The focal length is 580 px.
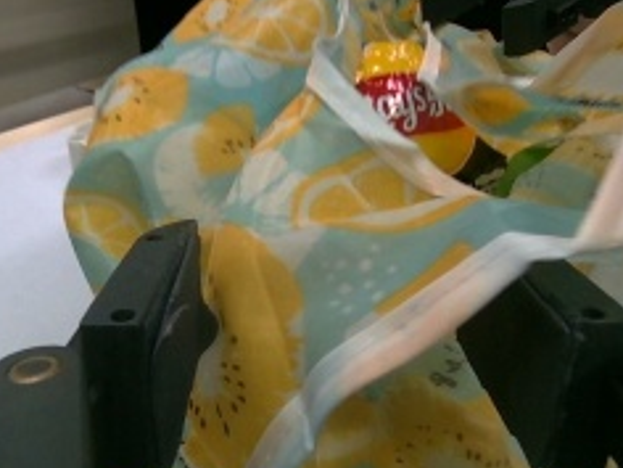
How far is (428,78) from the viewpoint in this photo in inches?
7.53

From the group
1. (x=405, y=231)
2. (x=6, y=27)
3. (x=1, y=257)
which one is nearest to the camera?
(x=405, y=231)

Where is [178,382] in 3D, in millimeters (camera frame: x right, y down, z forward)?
(-19, 21, 82)

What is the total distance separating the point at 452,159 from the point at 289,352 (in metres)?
0.121

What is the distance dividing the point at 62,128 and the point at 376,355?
20.24 inches

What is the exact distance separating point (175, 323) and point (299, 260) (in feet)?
0.082

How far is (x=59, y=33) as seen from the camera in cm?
155.0

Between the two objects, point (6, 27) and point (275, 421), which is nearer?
point (275, 421)

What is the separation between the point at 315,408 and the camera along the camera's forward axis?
0.089m

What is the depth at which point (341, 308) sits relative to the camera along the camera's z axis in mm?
92

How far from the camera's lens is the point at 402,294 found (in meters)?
0.089

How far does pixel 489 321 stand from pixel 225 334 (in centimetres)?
4.4

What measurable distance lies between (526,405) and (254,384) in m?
0.042

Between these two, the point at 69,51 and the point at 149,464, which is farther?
the point at 69,51

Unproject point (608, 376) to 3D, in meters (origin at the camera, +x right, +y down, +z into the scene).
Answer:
(0.037, 0.018, 0.073)

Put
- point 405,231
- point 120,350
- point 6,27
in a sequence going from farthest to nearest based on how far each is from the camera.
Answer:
point 6,27 → point 405,231 → point 120,350

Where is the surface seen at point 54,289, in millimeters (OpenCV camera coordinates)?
(-158, 34, 342)

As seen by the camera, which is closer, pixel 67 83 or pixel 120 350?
pixel 120 350

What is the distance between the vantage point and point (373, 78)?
19.1 cm

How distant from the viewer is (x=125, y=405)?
2.77 inches

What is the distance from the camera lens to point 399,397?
0.119 m

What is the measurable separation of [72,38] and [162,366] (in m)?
1.743

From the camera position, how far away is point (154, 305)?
74mm
